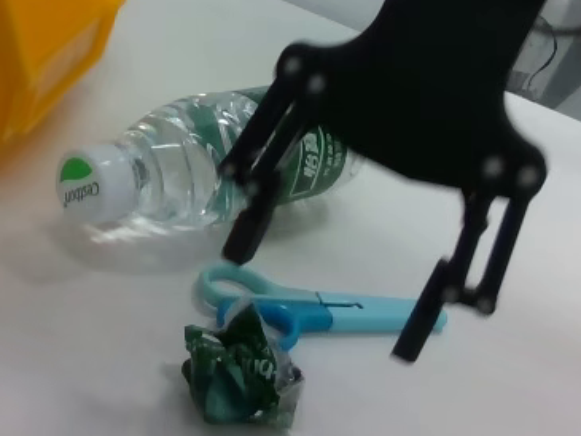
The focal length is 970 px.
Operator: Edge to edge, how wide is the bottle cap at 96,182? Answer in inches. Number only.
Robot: 1.3
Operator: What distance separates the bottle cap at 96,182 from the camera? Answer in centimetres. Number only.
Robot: 38.4
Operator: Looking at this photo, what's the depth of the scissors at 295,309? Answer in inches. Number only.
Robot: 15.6
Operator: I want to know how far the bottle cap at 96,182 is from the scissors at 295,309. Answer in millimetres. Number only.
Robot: 97
